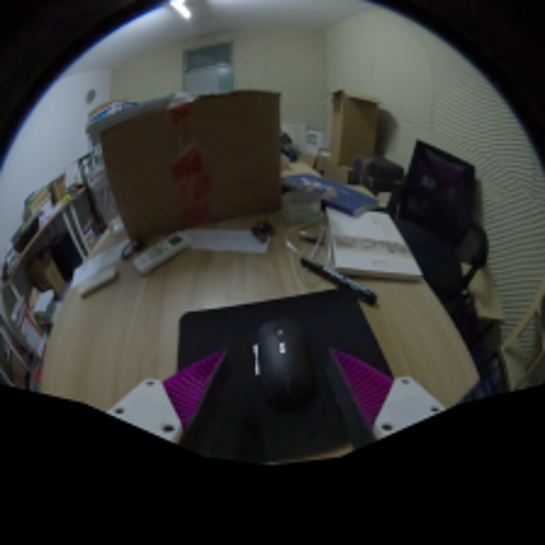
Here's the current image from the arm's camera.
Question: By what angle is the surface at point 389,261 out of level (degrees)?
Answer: 1°

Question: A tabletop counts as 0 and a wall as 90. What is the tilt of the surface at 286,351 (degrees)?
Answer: 3°

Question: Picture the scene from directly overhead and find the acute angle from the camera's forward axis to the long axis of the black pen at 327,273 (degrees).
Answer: 45°

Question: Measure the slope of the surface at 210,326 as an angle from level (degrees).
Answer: 3°

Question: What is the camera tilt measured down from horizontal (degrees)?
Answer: 42°

